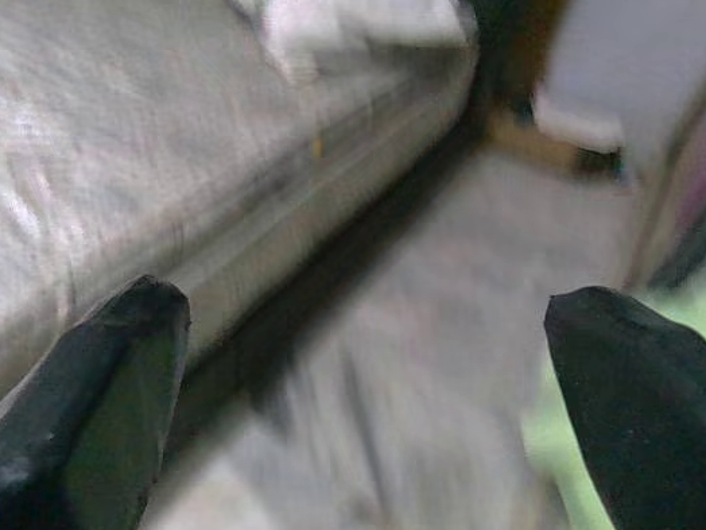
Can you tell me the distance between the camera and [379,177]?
1017mm

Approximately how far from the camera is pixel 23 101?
0.768 metres

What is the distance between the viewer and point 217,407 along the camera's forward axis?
2.840ft

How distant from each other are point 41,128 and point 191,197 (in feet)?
0.821

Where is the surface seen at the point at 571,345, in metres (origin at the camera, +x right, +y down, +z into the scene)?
(0.037, 0.014, 0.094)

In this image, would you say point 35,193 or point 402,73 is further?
point 402,73

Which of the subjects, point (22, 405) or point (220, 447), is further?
point (220, 447)

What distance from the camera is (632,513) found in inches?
3.04

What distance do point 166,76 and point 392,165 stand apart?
0.429 m

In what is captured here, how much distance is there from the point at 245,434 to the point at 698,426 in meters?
0.874

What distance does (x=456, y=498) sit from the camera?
85.0 centimetres

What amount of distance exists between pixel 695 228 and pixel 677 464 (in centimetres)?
89.2

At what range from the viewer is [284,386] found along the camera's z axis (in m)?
0.937

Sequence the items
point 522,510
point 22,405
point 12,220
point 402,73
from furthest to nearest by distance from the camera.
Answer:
point 402,73
point 522,510
point 12,220
point 22,405

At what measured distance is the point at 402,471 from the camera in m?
0.866

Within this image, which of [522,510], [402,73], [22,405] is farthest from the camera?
[402,73]

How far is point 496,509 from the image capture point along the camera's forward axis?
84.6cm

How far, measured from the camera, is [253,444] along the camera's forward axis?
2.835 ft

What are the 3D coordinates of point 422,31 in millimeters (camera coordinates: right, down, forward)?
(116, -392, 940)

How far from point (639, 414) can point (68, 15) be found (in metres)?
1.162

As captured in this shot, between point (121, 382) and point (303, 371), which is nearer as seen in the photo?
point (121, 382)

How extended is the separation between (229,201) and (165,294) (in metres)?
0.630

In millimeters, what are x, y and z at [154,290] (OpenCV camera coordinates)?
(-32, 4, 86)
